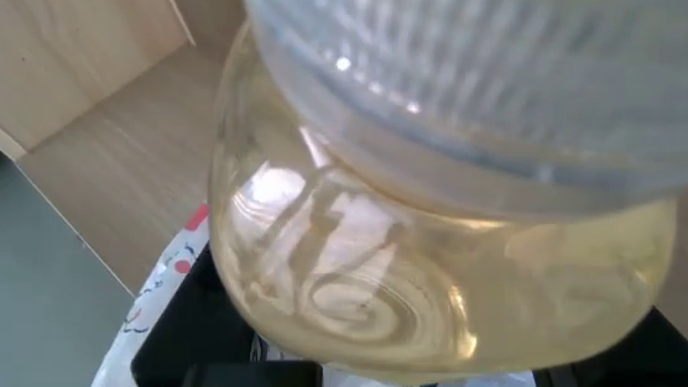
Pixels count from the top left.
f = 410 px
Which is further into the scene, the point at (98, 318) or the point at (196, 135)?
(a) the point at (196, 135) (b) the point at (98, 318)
(b)
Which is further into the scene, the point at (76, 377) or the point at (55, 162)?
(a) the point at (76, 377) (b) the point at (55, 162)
(a)
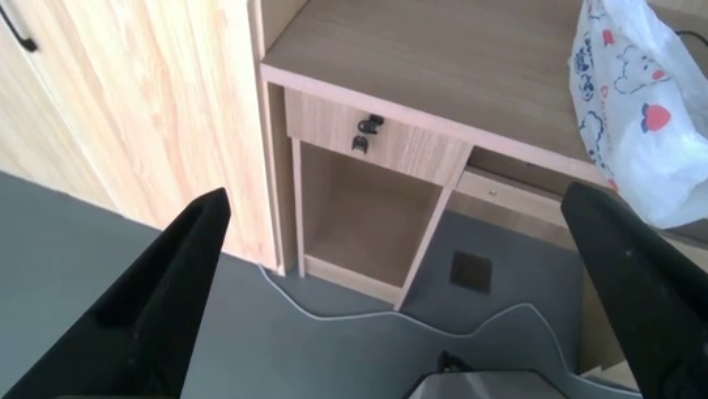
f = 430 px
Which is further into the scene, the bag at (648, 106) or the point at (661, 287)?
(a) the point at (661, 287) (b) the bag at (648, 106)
(b)
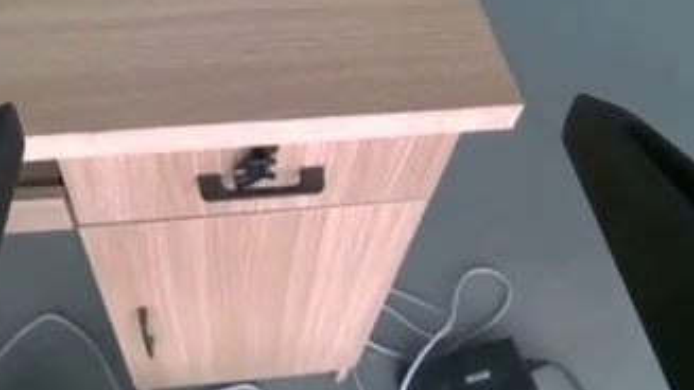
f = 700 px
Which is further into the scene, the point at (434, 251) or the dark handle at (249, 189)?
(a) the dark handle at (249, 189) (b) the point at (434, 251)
(b)
